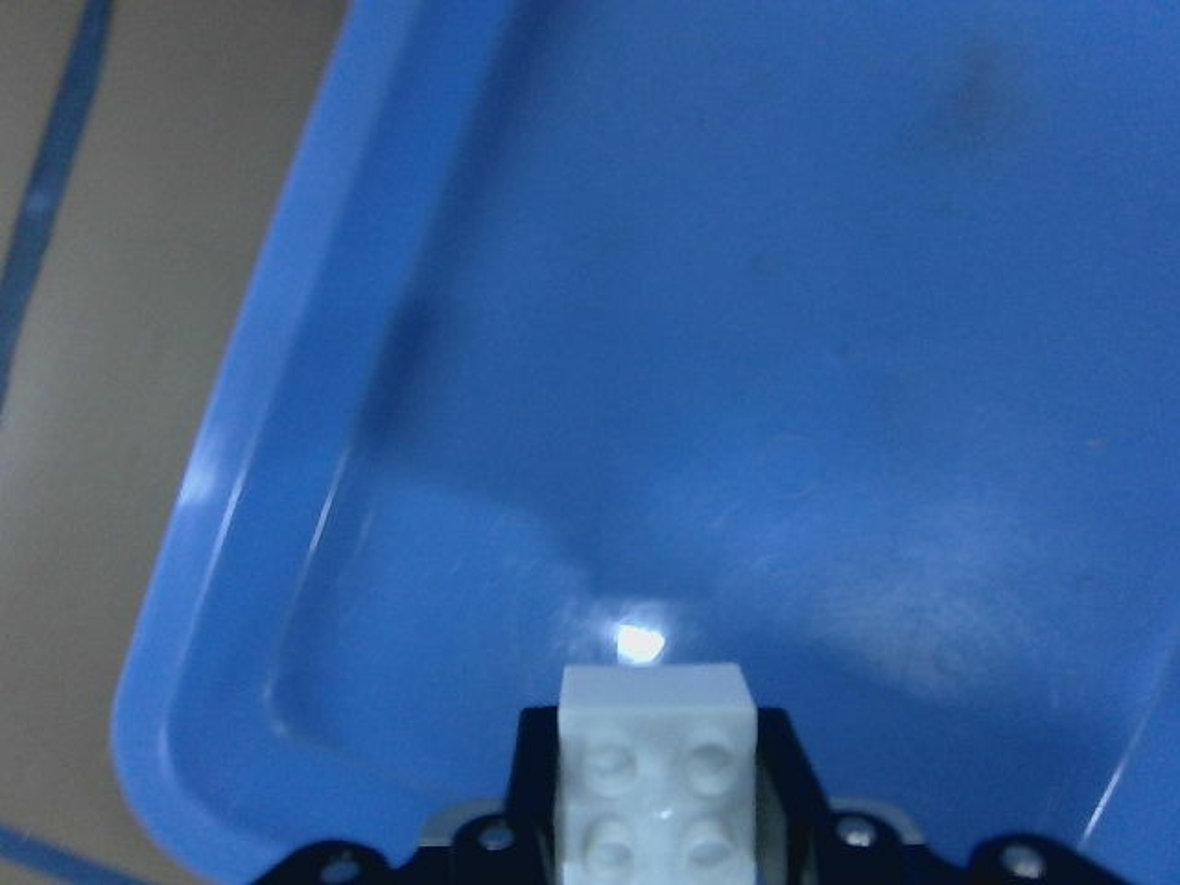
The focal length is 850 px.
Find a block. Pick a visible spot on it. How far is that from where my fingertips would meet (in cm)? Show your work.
Where the fingertips would meet: at (661, 751), depth ≈ 16.0 cm
Block: at (657, 738), depth ≈ 13.4 cm
Forward = object depth - fingertip depth = 13.4 - 16.0 = -2.6 cm
Right of the fingertips ≈ -0.3 cm
Down from the fingertips ≈ -1.2 cm
Straight-line distance = √(forward² + right² + down²) = √((-2.6)² + (-0.3)² + (-1.2)²) = 2.9 cm
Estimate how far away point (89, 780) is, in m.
0.235
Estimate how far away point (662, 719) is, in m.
0.134
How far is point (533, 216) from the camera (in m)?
0.203
